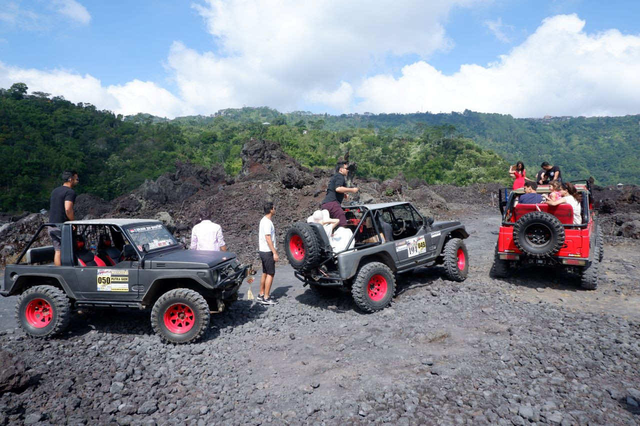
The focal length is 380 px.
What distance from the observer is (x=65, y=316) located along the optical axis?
5555mm

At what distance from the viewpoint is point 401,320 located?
5.84 m

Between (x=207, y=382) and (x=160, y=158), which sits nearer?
(x=207, y=382)

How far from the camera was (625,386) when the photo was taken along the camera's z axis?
369cm

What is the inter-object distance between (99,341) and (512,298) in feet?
21.7

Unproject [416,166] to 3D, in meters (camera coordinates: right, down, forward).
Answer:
(15.15, -7.36, 59.12)

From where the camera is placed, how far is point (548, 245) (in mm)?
6539

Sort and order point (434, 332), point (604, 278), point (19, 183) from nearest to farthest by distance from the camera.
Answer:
point (434, 332), point (604, 278), point (19, 183)

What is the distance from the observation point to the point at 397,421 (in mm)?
3402

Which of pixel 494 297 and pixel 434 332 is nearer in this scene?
pixel 434 332

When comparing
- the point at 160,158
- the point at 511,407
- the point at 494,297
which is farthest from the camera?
the point at 160,158

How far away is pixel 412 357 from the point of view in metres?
4.64

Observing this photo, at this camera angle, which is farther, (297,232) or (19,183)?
(19,183)

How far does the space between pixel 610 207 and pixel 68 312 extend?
70.8 feet

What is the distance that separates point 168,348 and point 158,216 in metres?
12.7

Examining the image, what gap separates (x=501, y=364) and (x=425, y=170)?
54.4 m

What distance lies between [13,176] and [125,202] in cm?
2251

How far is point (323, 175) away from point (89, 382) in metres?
19.1

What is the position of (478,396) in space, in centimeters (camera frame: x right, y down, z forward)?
(153, 178, 365)

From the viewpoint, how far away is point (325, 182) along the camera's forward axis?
19.6 m

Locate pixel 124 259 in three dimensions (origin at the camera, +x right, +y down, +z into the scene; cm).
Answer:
(-300, 72, 580)

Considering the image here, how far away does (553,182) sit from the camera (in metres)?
7.33

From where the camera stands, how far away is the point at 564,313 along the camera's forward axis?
18.3 ft
